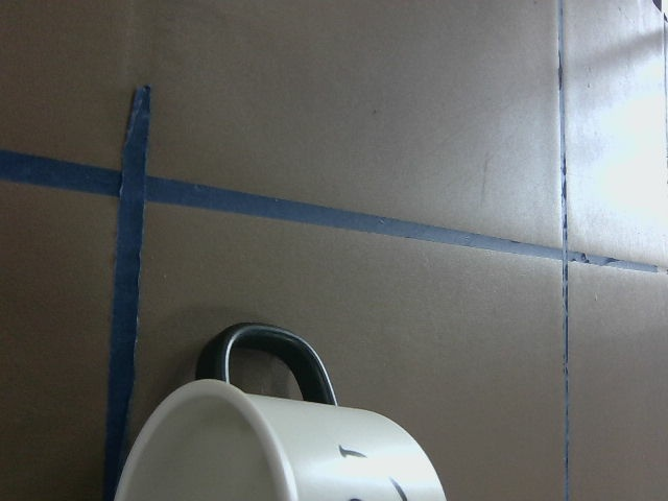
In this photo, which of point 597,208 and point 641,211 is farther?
point 641,211

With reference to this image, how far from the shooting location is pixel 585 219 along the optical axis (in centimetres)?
49.1

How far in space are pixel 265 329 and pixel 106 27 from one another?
0.132 metres

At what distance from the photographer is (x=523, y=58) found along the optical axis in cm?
41.1

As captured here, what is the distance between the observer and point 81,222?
171 mm

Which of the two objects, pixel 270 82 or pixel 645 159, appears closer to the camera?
pixel 270 82

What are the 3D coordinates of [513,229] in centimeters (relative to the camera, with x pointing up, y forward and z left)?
(1.9, 38.6, -14.2)

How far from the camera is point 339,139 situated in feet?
0.850

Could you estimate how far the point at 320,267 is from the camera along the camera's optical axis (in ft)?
0.807

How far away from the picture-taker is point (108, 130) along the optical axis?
7.01 inches

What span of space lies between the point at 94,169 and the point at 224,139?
0.057 m

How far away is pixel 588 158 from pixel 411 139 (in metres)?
0.297

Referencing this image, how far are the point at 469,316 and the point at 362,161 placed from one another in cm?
14.1

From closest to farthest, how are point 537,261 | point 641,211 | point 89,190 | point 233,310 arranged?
1. point 89,190
2. point 233,310
3. point 537,261
4. point 641,211

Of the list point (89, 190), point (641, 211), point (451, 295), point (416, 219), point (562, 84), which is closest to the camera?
point (89, 190)

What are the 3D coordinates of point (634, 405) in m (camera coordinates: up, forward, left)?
(-0.181, 0.575, -0.356)

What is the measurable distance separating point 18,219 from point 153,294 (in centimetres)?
5.2

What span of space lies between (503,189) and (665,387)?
495 millimetres

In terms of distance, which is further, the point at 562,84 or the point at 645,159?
the point at 645,159

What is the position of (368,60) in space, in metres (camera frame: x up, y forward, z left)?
(0.111, 0.278, -0.020)

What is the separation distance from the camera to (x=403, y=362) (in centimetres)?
28.7

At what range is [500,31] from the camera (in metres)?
0.386

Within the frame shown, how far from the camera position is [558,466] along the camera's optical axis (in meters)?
0.426
